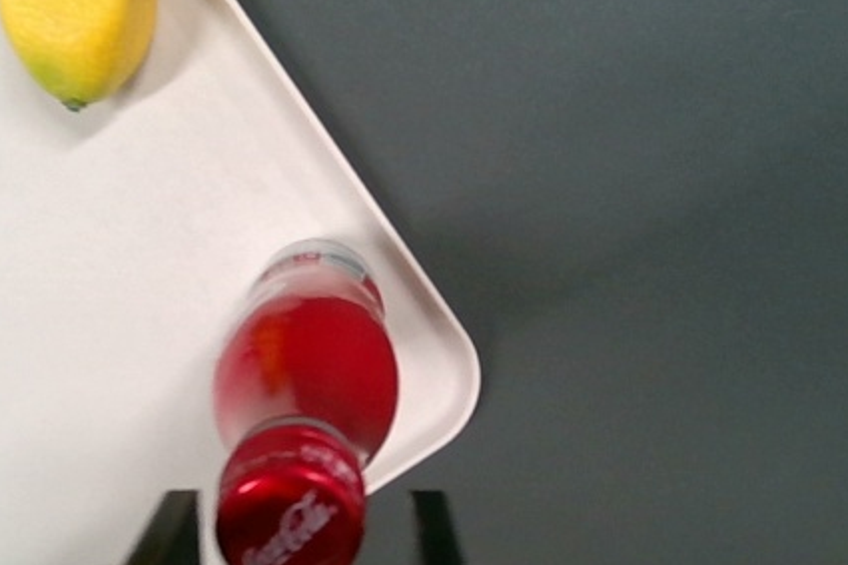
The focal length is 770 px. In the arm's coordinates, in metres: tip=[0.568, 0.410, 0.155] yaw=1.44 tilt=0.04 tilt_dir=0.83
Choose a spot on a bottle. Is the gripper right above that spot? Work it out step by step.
Bottle: pixel (304, 374)
Going straight down, the gripper lands at: (293, 530)
Gap right in the picture ~ 0.002 m
Gap up in the picture ~ 0.023 m
Picture right, in the arm's axes = (cos(yaw), sin(yaw)) = (cos(1.44), sin(1.44)) = (0.130, 0.991)
Picture up, in the arm's axes = (-sin(yaw), cos(yaw)) = (-0.991, 0.130)
Move = gap right * picture right + gap up * picture up = 0.002 * (0.130, 0.991) + 0.023 * (-0.991, 0.130) = (-0.023, 0.005) m
Target = tip + move = (0.568, 0.410) + (-0.023, 0.005) = (0.545, 0.415) m
Distance to move = sqrt((-0.023)**2 + 0.005**2) = 0.024 m
Lined up (within 0.02 m)? 0.024 >= 0.02, so no
